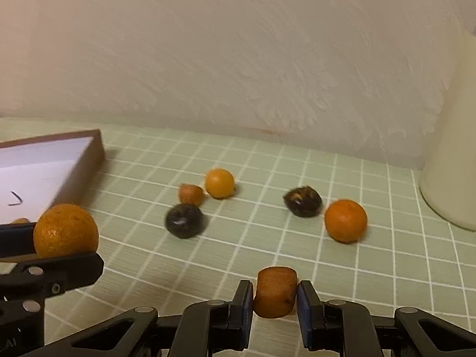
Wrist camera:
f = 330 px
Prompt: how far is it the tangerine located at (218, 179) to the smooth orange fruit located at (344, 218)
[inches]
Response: 5.6 in

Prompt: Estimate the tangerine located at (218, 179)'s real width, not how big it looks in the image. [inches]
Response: 1.3 in

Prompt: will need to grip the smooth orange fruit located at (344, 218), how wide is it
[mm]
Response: 42 mm

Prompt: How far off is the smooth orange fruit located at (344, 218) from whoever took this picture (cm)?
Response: 30.6 cm

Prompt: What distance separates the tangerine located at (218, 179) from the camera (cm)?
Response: 35.2 cm

